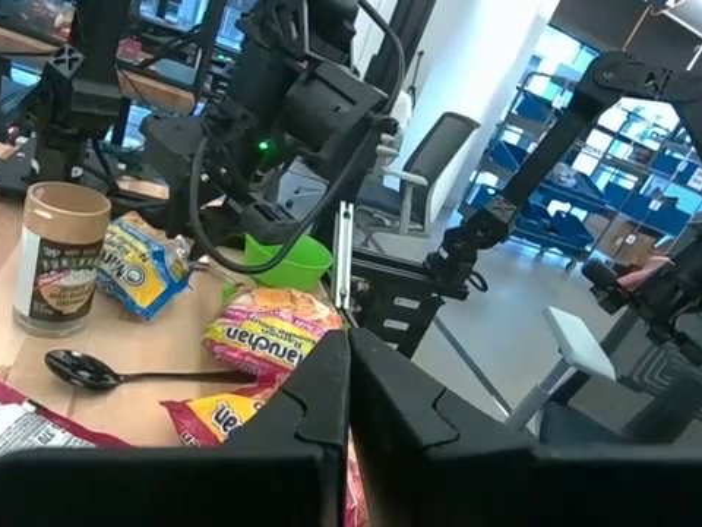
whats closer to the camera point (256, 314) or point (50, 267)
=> point (50, 267)
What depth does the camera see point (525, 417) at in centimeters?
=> 127.2
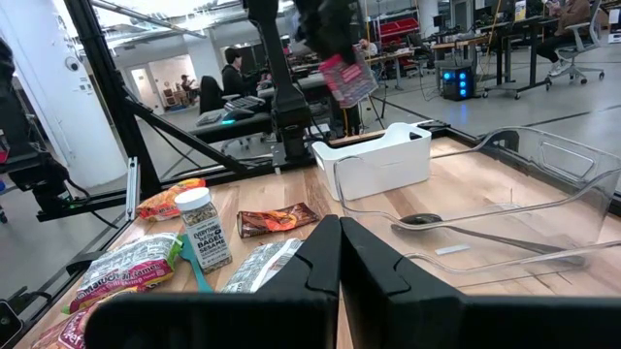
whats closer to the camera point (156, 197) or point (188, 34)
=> point (156, 197)
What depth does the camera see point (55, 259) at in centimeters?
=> 249.3
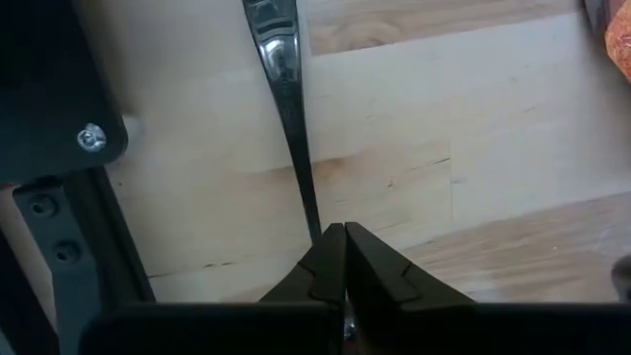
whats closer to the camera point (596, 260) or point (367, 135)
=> point (367, 135)
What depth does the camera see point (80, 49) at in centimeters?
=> 10.4
